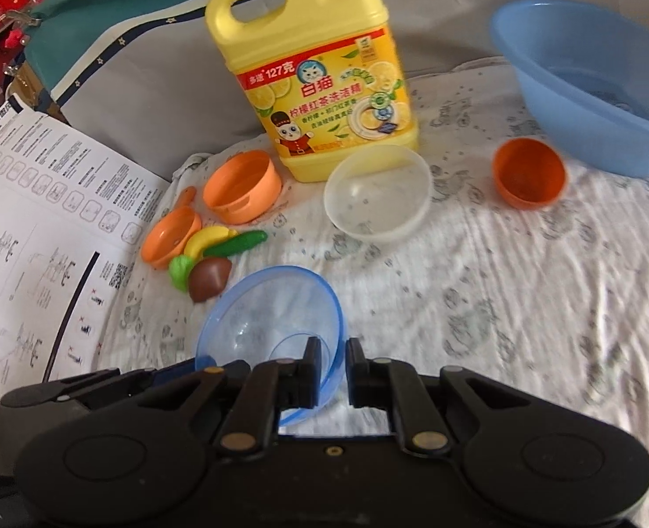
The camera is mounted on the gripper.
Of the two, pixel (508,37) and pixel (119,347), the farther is pixel (119,347).
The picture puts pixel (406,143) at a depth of 12 inches.
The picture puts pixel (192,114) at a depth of 18 inches.
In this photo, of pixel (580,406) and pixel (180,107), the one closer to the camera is pixel (580,406).
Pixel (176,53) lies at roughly 15 inches from the camera.
